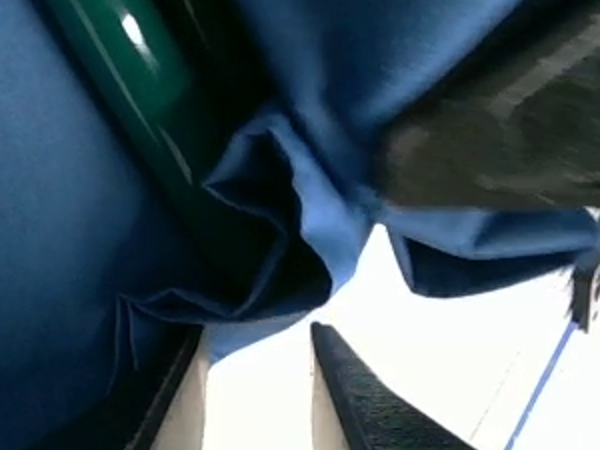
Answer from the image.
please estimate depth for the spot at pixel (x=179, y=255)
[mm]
about 139mm
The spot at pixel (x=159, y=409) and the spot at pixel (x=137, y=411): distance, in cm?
about 0.3cm
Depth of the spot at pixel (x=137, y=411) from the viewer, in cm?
about 9.8cm
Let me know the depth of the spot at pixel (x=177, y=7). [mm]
about 113mm
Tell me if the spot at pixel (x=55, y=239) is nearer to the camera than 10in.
yep
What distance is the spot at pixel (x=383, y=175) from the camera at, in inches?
about 4.2in
